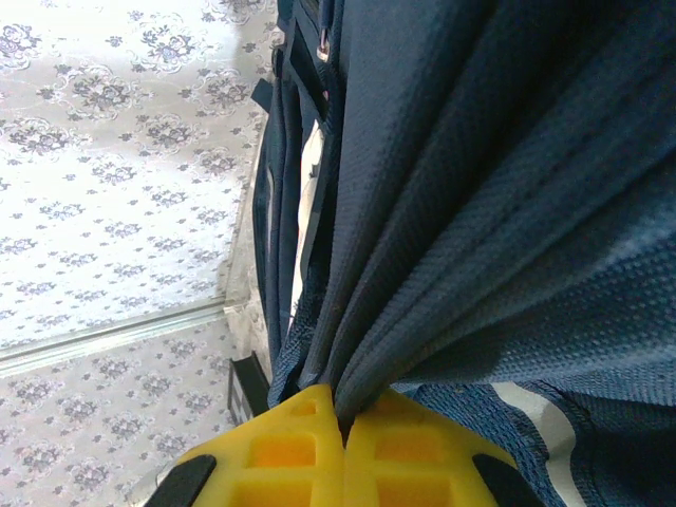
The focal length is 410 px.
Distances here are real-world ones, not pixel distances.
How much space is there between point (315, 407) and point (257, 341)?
64.1 centimetres

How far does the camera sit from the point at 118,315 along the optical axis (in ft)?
2.591

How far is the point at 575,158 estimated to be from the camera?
50 mm

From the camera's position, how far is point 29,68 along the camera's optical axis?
367 millimetres

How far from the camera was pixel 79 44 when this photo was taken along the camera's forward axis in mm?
369

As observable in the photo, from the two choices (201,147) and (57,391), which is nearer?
(201,147)

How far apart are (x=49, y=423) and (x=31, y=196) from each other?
0.452m

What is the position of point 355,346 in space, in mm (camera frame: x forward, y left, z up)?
(80, -3, -18)

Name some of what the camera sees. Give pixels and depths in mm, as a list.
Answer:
- student bag (507, 211): 55 mm

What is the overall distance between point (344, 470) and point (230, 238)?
700mm

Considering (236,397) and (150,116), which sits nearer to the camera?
(150,116)

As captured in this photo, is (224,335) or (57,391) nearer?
(57,391)

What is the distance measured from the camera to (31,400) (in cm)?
71.9

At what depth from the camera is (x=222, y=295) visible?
90.6cm

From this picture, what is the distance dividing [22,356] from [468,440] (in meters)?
0.905

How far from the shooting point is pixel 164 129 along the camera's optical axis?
0.481 meters

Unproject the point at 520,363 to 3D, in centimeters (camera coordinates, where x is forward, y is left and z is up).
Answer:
(7.0, -3.1, -1.9)

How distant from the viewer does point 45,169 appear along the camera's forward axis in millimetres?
461
